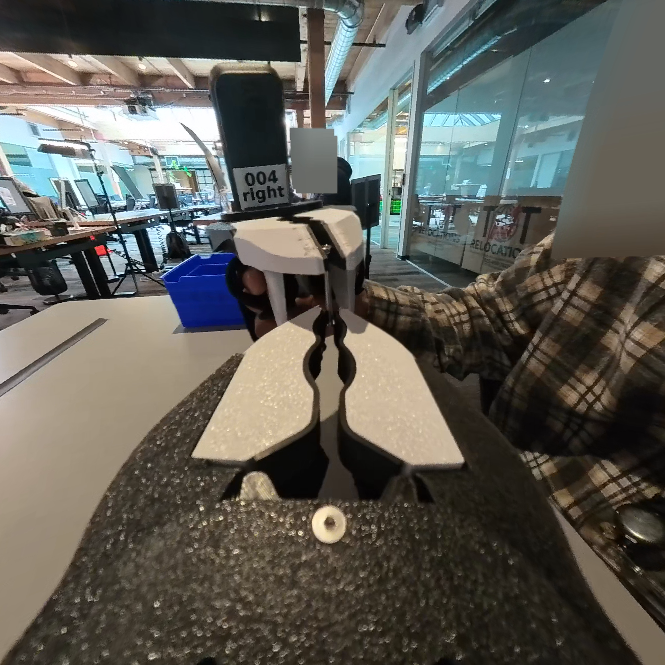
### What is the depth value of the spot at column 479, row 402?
around 0.469 m

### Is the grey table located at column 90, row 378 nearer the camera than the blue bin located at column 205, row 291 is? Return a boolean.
true

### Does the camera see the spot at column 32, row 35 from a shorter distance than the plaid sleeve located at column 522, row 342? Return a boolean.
false

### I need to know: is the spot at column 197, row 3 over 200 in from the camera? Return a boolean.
false

